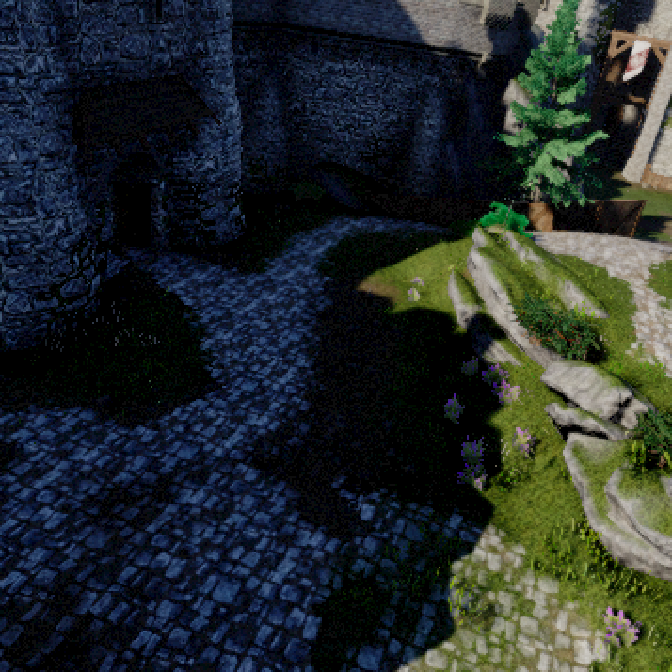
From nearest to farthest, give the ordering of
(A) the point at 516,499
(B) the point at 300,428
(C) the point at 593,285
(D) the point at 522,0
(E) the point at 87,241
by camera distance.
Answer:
(A) the point at 516,499 → (B) the point at 300,428 → (E) the point at 87,241 → (C) the point at 593,285 → (D) the point at 522,0

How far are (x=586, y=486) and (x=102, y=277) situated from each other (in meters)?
15.8

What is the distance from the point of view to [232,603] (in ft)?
38.1

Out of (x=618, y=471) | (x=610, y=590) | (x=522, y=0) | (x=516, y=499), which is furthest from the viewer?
(x=522, y=0)

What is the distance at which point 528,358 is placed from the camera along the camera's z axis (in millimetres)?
17929

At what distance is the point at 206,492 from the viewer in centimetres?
1392

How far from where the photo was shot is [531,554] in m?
13.0

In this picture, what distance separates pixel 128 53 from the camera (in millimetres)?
17873

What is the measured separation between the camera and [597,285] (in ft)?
63.9

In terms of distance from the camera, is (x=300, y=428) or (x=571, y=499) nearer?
(x=571, y=499)

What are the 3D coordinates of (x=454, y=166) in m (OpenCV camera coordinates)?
(6.17, -8.81, 29.65)

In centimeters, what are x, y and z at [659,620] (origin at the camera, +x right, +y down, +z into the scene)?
(604, 516, 1151)

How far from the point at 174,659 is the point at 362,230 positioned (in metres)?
19.4

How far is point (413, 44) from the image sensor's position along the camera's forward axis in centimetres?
2721

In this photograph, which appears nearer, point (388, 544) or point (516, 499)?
point (388, 544)

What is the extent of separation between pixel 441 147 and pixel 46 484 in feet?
77.0

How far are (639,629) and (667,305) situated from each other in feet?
36.7

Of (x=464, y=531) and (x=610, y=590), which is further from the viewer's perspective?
(x=464, y=531)

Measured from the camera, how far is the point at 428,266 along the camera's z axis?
23350 mm

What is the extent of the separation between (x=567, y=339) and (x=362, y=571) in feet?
26.8

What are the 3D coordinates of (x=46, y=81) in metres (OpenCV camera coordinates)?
(-7.20, -6.44, 14.98)

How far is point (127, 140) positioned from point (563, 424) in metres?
15.5

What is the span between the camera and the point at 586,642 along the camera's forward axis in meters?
11.5
